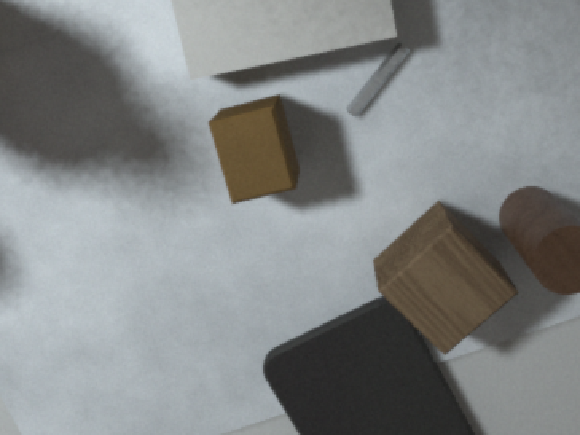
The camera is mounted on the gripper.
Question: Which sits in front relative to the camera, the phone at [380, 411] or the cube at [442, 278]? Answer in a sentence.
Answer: The nearer to the camera, of the phone at [380, 411] and the cube at [442, 278], is the cube.

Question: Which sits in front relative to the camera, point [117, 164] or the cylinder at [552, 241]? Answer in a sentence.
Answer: The nearer to the camera, of point [117, 164] and the cylinder at [552, 241], is the cylinder at [552, 241].

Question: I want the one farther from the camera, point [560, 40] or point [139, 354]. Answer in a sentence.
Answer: From the camera's viewpoint, the farther of point [560, 40] and point [139, 354] is point [139, 354].

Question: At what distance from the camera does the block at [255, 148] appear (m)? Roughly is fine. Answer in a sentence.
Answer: The scene depth at the block at [255, 148] is 0.31 meters.

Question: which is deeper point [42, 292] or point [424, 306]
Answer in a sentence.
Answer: Of point [42, 292] and point [424, 306], the one sitting further away is point [42, 292].

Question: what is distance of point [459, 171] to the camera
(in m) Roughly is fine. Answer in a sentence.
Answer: Point [459, 171] sits 0.35 meters from the camera.

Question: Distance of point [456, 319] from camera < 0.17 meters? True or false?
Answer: False

